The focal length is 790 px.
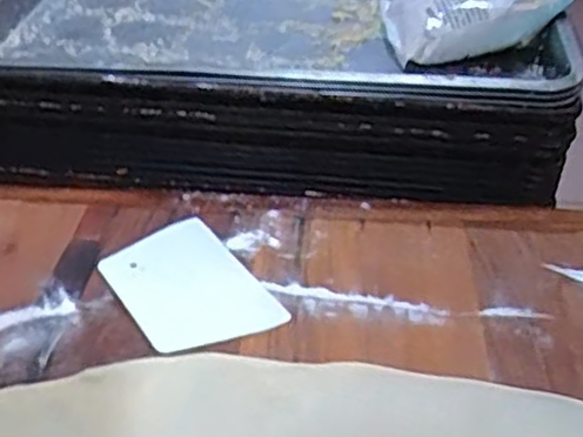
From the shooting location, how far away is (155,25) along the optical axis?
2.863 ft

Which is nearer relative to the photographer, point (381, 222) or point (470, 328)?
point (470, 328)

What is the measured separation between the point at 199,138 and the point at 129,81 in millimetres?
77

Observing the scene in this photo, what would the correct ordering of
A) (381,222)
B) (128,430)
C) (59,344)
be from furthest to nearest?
1. (381,222)
2. (59,344)
3. (128,430)

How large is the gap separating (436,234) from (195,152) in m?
0.228

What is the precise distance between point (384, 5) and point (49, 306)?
0.507m

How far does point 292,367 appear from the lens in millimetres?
520

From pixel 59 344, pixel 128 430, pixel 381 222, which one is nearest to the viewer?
pixel 128 430

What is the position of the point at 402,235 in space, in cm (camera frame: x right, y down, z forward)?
(9.3, 1.4, 65.7)

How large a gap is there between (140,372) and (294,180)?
0.869 ft

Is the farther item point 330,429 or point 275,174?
point 275,174

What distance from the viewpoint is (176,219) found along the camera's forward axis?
2.204 ft

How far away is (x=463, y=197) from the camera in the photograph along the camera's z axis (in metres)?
0.703

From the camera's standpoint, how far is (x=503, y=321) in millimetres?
566

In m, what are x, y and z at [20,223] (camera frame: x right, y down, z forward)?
(-0.229, 0.005, 0.674)

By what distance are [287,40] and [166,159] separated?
21.2cm

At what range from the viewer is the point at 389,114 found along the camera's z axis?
0.669 m

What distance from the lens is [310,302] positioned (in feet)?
1.916

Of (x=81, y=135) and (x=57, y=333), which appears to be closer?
(x=57, y=333)

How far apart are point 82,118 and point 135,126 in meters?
0.047

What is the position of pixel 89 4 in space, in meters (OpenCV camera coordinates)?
(-0.232, -0.247, 0.916)

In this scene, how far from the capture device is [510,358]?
536 millimetres

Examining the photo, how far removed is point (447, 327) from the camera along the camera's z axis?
0.562 m
